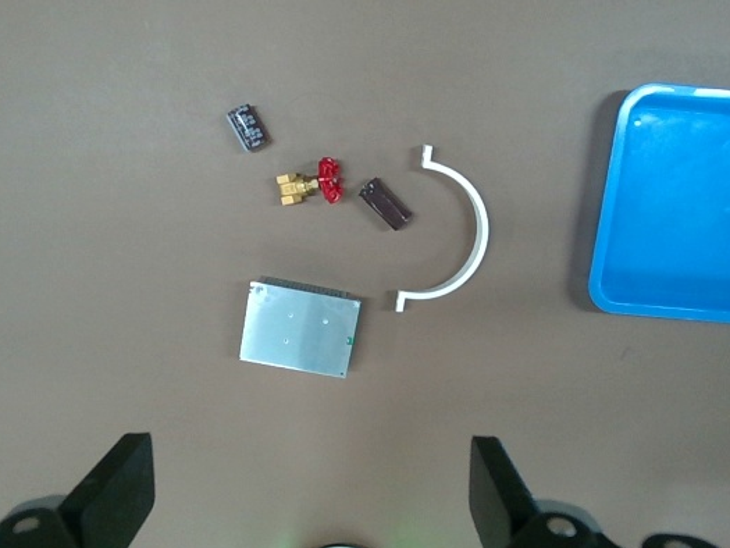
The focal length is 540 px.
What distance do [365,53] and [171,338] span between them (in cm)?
41.8

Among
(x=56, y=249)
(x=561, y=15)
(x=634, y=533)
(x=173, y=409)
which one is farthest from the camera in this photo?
(x=634, y=533)

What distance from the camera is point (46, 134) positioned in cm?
61.4

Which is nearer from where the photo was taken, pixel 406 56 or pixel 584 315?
pixel 406 56

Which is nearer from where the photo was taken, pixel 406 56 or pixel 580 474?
pixel 406 56

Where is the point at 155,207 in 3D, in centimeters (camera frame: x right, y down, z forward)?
(-25.3, -8.0, 63.7)

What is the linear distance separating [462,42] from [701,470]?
0.639 metres

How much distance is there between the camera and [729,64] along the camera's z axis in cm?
62.3

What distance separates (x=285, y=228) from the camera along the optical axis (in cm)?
64.8

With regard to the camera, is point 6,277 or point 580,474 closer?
point 6,277

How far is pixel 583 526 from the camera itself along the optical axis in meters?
0.108

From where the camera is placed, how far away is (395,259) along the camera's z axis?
0.660 metres

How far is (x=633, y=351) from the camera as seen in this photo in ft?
2.284

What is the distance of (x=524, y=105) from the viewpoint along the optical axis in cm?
62.5

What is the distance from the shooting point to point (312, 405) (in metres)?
0.699

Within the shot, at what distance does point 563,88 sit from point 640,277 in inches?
9.83

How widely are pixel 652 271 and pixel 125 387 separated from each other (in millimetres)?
680

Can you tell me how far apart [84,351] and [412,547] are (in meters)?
0.512

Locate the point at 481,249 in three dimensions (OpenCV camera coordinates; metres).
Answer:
(0.136, -0.029, 0.637)

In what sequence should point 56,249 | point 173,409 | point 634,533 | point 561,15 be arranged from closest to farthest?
point 561,15 → point 56,249 → point 173,409 → point 634,533

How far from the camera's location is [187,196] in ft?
2.085

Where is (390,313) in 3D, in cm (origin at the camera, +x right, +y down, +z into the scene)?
(3.1, 4.9, 67.5)

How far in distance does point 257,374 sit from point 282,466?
13.4 centimetres
